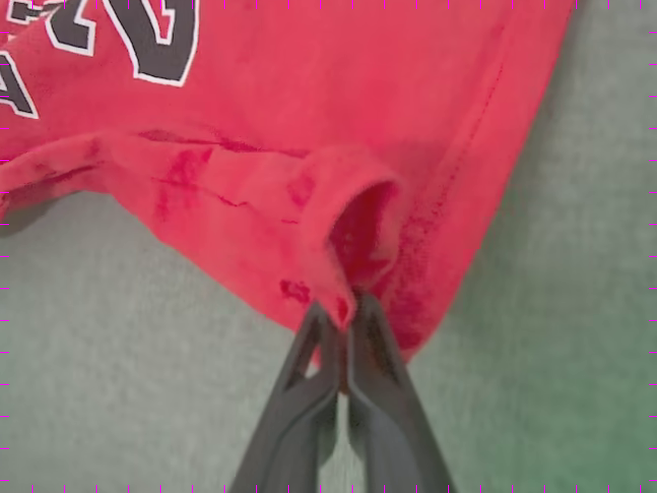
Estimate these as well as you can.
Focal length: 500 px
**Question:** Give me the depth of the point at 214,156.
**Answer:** ~6.4 inches

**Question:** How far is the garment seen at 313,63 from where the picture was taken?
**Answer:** ~6.2 inches

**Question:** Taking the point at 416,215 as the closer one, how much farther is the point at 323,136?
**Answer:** ~0.9 inches

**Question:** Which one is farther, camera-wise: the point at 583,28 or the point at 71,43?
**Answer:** the point at 71,43

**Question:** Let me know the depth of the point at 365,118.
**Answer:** ~5.6 inches

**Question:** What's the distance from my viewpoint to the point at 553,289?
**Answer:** ~4.8 inches

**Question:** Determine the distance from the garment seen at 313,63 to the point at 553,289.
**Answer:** ~3.9 inches

